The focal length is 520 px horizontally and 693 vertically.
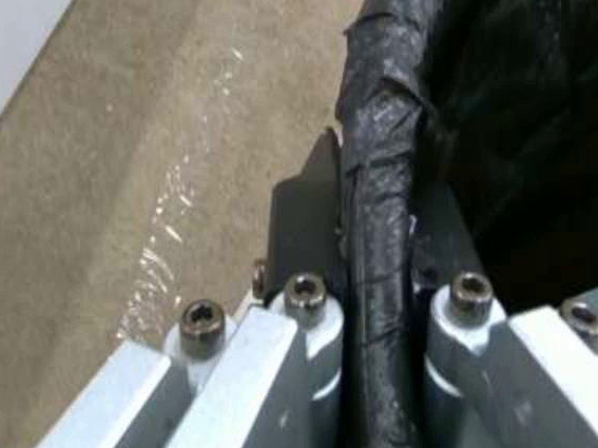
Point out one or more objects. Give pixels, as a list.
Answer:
- black liner (593, 57)

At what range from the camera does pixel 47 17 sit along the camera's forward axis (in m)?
0.581

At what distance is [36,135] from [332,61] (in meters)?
0.378

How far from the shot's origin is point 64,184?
0.545m

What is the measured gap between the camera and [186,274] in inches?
21.11

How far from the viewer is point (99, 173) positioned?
1.832ft

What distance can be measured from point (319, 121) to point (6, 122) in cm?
35.8

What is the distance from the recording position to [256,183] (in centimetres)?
60.0

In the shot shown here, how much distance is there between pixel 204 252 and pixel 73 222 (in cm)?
13.4

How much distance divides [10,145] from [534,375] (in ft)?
1.922

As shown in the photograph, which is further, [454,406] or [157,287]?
[157,287]

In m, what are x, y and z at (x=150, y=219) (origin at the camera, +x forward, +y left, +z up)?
(0.551, 0.157, 0.004)

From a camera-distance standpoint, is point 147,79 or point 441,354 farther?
point 147,79

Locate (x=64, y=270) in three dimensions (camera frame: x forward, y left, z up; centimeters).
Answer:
(50.9, 22.7, -3.3)

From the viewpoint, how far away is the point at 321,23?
737 mm

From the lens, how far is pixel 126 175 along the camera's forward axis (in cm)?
56.5

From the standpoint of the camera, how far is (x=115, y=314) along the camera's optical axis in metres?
0.503

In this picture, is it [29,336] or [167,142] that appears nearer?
[29,336]
